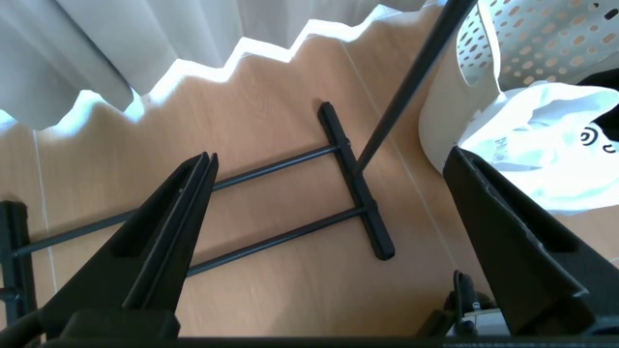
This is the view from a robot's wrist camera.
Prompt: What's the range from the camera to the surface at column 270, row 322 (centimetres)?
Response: 66.9 cm

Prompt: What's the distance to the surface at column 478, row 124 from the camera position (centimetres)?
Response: 50.3 cm

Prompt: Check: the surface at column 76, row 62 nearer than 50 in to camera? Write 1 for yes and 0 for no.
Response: 1

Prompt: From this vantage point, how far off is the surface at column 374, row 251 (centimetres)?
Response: 72.1 cm

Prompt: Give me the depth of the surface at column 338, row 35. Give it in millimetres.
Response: 921 mm

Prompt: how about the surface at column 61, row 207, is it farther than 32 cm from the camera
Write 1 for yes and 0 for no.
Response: 1

